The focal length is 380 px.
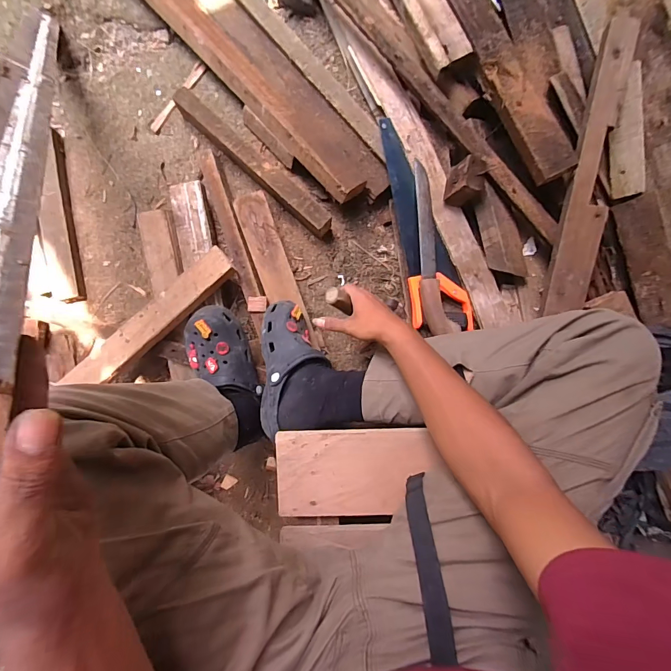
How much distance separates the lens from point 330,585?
417mm

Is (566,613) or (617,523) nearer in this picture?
(566,613)

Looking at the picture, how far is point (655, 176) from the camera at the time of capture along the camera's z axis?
658mm

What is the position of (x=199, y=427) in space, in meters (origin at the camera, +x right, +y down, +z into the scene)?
(-0.167, 0.113, 0.472)

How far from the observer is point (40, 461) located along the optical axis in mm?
156

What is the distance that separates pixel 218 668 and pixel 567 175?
2.753 ft

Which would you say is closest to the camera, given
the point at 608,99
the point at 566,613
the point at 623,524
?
the point at 566,613

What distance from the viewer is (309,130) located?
2.430ft

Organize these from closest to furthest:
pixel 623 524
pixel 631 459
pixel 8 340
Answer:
1. pixel 8 340
2. pixel 631 459
3. pixel 623 524

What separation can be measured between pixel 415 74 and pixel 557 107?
257 millimetres

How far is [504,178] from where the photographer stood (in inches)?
27.44

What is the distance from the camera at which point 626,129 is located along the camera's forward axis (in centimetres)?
64.6

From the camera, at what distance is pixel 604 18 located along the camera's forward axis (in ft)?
2.120

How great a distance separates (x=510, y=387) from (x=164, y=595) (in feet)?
1.365

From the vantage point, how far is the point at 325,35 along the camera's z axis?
814 mm

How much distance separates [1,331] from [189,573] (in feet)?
0.829

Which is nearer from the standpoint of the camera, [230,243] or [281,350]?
[281,350]

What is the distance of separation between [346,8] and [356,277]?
503 millimetres

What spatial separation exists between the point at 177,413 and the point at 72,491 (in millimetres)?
239

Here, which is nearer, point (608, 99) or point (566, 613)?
point (566, 613)

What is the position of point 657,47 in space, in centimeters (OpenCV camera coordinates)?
(51.4, -45.9, 61.3)

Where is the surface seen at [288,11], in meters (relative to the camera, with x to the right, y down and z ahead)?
(-0.100, -0.687, 0.814)

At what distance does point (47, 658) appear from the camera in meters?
0.194
